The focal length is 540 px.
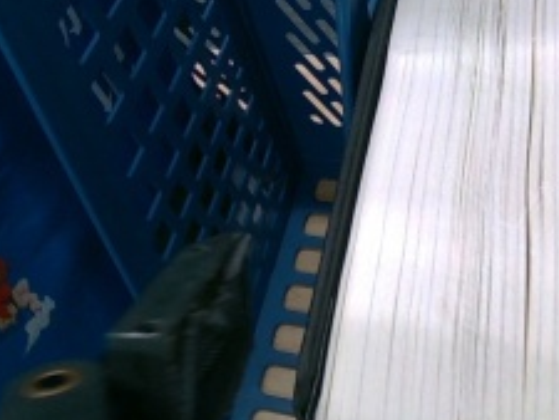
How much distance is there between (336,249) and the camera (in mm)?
92

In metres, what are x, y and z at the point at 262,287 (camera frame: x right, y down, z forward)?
(-0.009, 0.043, 0.307)

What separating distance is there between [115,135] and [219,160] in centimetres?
7.5

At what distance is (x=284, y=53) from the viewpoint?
259 mm

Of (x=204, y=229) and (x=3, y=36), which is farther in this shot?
(x=204, y=229)

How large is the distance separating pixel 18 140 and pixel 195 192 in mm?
66

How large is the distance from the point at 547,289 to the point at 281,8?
0.19 meters

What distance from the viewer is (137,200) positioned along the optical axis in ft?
0.62

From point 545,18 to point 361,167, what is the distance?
0.139ft

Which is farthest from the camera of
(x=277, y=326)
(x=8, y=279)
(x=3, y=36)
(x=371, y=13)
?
(x=277, y=326)

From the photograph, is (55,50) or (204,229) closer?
(55,50)

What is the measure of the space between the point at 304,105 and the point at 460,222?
20.8 centimetres

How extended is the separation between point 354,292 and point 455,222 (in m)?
0.02

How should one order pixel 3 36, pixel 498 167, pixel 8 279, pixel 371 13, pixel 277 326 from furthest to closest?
pixel 277 326, pixel 8 279, pixel 3 36, pixel 371 13, pixel 498 167

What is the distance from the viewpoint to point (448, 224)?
0.291ft

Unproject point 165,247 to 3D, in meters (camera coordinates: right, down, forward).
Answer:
(-0.042, 0.014, 0.211)

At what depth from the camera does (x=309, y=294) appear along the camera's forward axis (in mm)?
309

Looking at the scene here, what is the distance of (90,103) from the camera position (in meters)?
0.16

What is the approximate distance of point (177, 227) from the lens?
21.4 cm

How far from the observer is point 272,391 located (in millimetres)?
286

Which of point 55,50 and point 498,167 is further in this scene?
point 55,50

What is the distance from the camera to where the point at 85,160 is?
0.16m

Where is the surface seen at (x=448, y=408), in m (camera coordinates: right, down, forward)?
(0.025, 0.030, 0.078)
